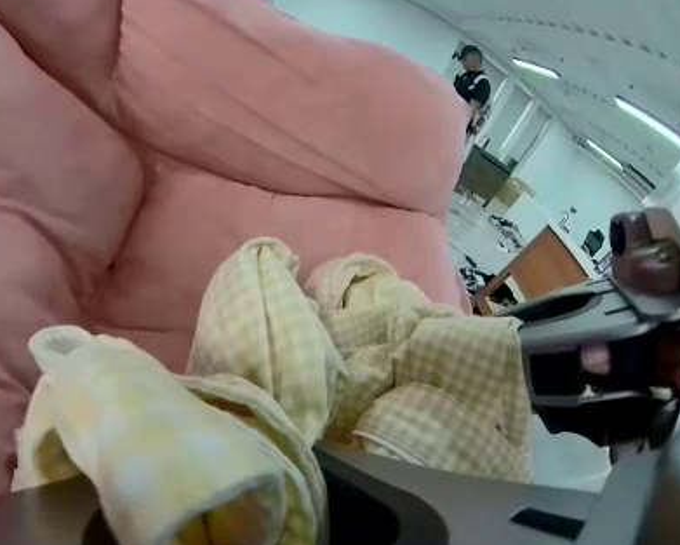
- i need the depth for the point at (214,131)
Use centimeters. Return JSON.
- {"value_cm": 21.3}
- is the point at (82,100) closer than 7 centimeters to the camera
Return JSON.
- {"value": false}
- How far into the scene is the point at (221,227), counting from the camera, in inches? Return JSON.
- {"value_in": 8.7}
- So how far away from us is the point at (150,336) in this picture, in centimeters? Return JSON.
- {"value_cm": 15.8}
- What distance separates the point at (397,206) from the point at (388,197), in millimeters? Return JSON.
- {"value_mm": 22}
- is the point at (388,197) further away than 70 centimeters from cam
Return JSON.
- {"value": false}
